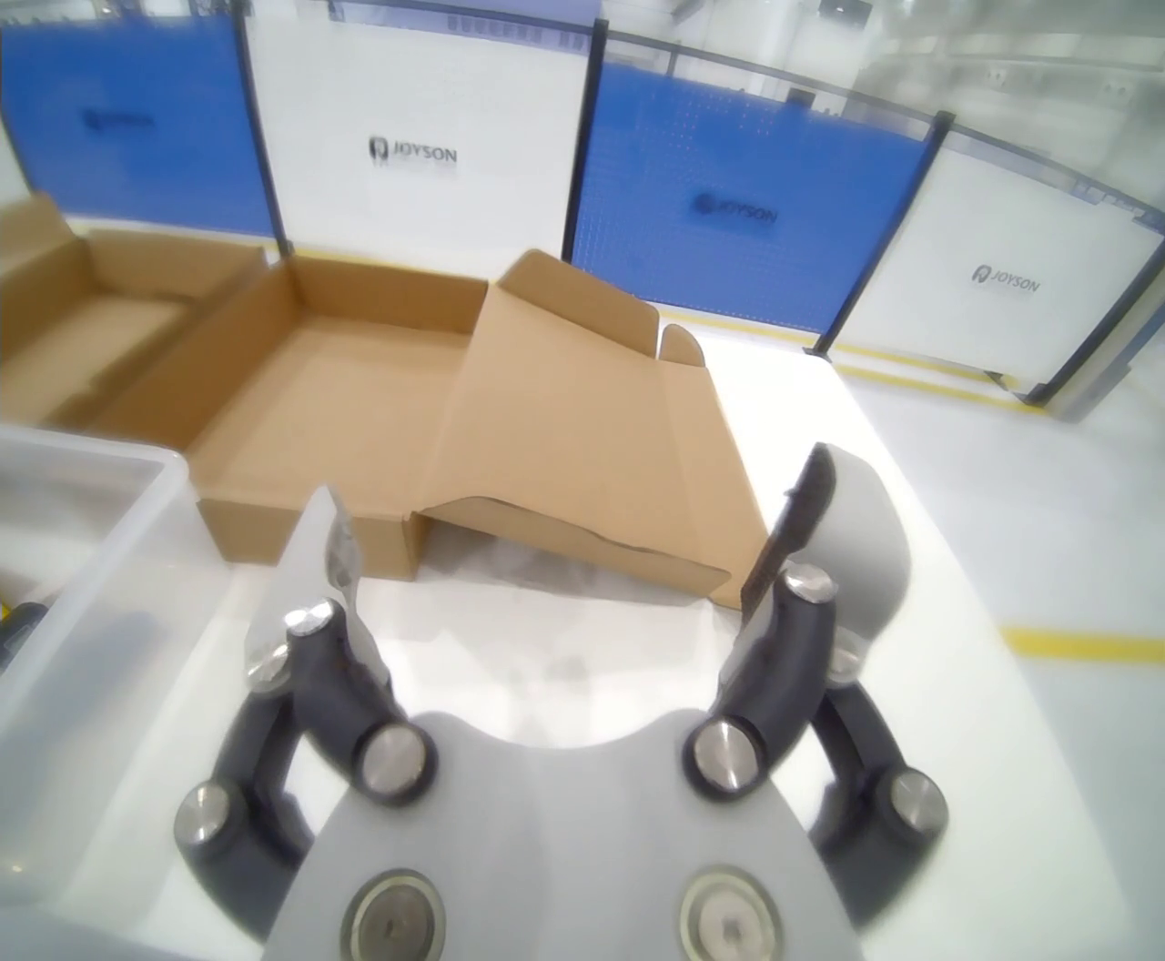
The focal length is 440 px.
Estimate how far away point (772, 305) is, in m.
2.372
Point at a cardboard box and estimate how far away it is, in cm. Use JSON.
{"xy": [523, 409], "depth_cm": 34.2}
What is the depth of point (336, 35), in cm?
167.6
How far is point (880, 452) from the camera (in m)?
0.470
